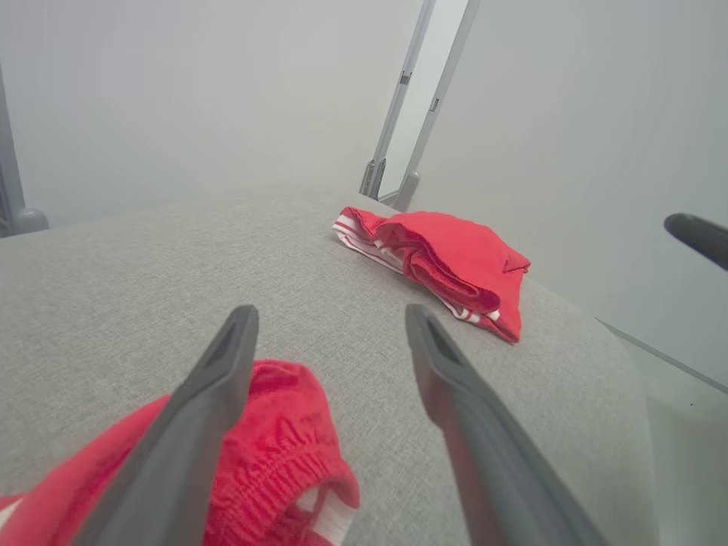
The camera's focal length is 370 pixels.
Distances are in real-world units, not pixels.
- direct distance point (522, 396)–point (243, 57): 70.7 cm.
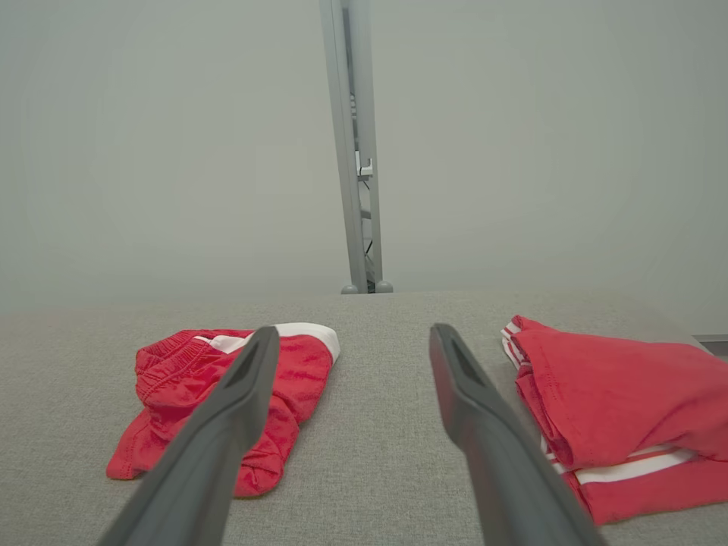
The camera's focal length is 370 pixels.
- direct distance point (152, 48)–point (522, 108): 65.4 cm.
